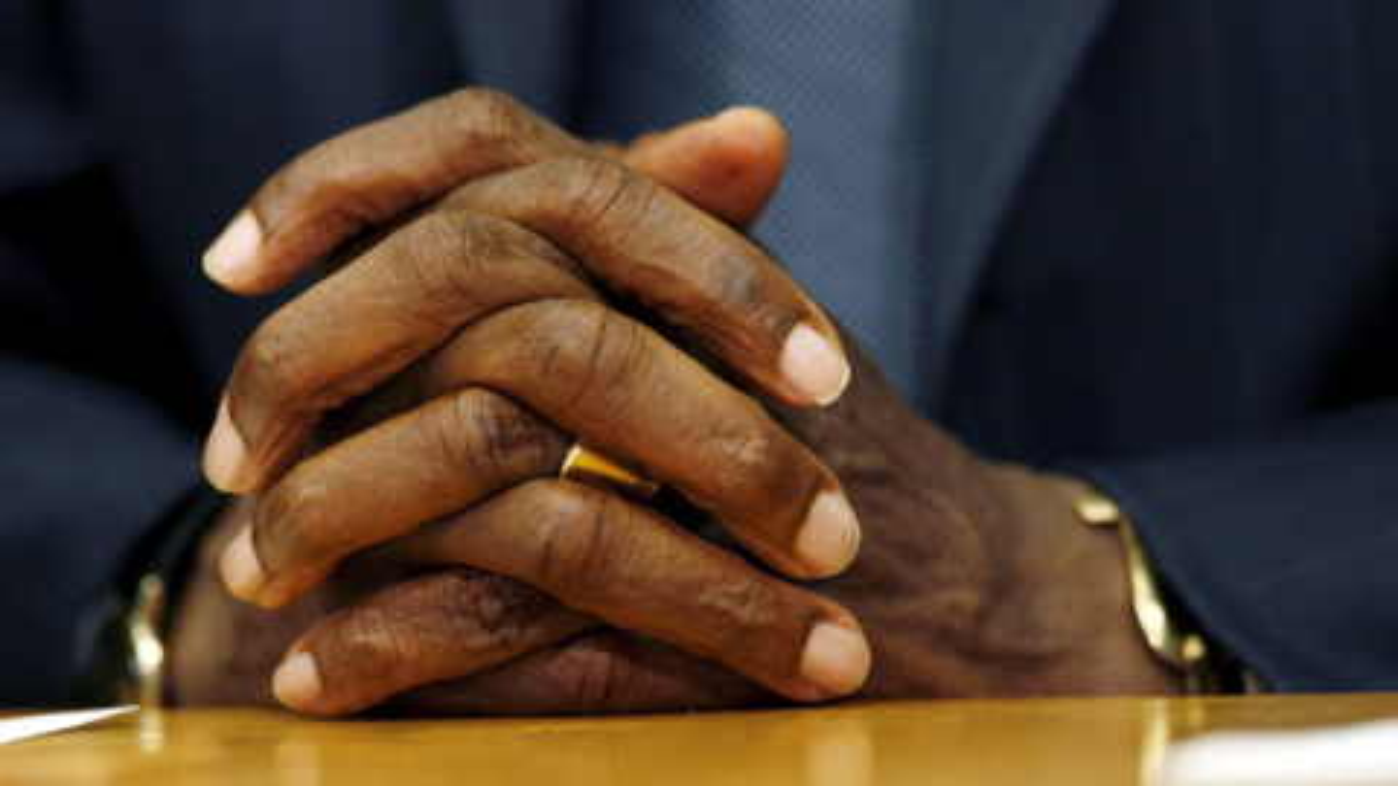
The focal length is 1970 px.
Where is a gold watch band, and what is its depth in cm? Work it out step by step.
Location: (1160, 606)
Opposite edges: (1087, 496), (1215, 691)
Size in the image = √((1215 − 1087)² + (691 − 496)²) = 233 px
True size ≈ 4.4 cm
Distance = focal length × true size / size in the image = 1970 × 4.4 / 233 = 37.2 cm
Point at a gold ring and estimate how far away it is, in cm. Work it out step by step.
Location: (607, 473)
Opposite edges: (563, 458), (656, 490)
Size in the image = √((656 − 563)² + (490 − 458)²) = 98 px
True size ≈ 1.7 cm
Distance = focal length × true size / size in the image = 1970 × 1.7 / 98 = 34.2 cm
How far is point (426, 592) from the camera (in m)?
0.326
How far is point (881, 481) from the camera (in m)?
0.375
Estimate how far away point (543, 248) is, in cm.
34.1
